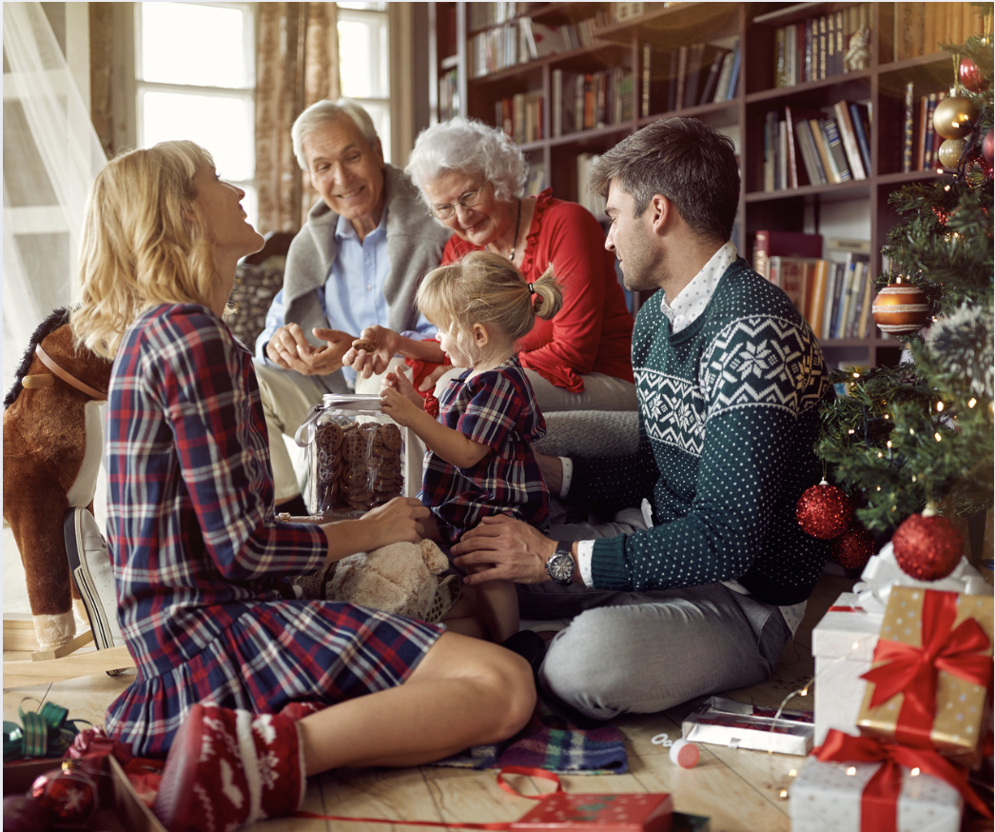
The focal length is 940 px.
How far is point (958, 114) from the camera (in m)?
1.406
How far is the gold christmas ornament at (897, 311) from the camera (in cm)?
148.8
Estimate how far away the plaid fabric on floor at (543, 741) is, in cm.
139.2
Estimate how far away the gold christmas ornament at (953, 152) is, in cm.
144.5
